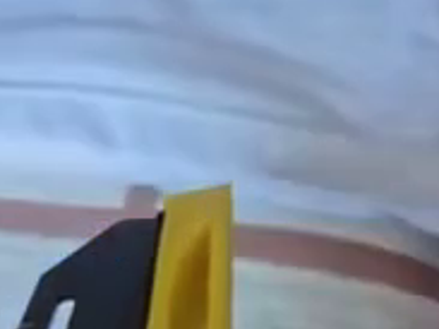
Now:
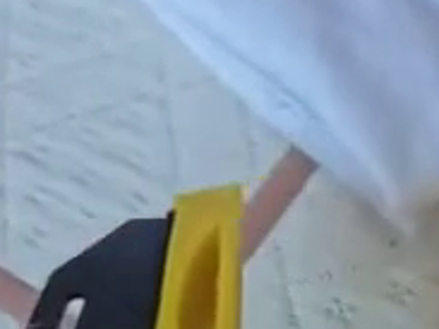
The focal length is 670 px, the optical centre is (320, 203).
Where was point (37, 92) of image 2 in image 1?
out of view
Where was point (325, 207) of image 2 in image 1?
out of view
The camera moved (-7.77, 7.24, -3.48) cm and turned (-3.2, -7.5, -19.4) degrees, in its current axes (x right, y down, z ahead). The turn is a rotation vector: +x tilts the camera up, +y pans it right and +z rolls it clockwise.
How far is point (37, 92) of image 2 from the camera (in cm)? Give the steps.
In image 1: out of view, so can't triangulate
Estimated depth ≈ 26.5 cm
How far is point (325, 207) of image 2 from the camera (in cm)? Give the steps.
In image 1: out of view, so can't triangulate
Estimated depth ≈ 23.2 cm
